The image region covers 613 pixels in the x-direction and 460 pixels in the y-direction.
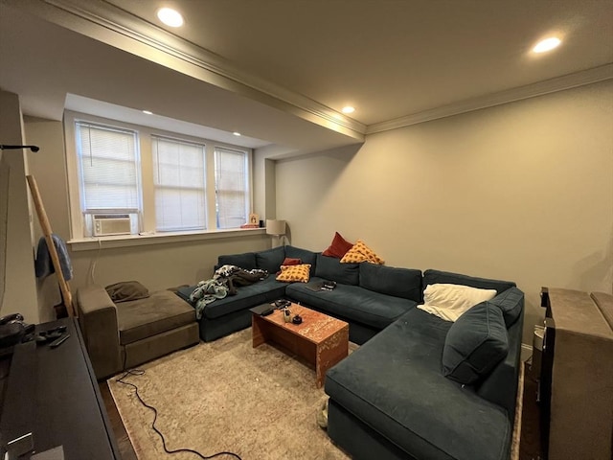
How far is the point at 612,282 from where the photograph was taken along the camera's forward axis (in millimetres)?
2109

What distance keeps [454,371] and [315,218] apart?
320cm

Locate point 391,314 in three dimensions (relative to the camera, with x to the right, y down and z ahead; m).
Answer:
(0.86, 0.86, 2.55)

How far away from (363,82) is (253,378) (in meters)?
2.84

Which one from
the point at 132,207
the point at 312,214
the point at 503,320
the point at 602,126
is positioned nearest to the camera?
the point at 503,320

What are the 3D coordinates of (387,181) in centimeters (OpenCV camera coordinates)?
(112, -67, 348)

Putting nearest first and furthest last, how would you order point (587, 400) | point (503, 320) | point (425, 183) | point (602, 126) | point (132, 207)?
point (587, 400) < point (503, 320) < point (602, 126) < point (425, 183) < point (132, 207)

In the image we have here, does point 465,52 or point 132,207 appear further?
point 132,207

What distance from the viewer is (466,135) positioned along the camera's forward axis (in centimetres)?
277

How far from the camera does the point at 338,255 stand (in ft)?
12.7

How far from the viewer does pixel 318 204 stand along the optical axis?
4379 millimetres

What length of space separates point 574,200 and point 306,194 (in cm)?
334

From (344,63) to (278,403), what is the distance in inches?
107

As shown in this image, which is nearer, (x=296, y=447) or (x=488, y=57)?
(x=296, y=447)

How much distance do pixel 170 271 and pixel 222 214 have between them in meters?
1.41

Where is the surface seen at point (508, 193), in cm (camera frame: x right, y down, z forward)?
(205, -37, 255)

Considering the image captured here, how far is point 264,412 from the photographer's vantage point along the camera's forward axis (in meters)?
1.86

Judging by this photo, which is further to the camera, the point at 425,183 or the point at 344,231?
the point at 344,231

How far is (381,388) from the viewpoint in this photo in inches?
57.8

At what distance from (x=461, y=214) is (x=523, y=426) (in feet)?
6.32

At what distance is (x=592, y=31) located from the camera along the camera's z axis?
1621 millimetres

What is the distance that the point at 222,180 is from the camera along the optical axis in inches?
186

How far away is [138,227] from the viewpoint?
3.74m
